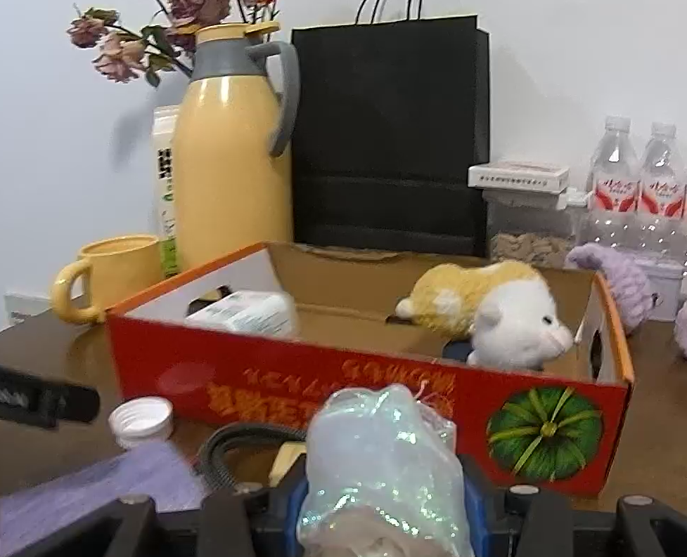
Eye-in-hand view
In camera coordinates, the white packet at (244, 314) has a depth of 35.4 cm.
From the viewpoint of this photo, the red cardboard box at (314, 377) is 27.4 cm away.
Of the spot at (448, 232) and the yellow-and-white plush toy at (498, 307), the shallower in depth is the yellow-and-white plush toy at (498, 307).
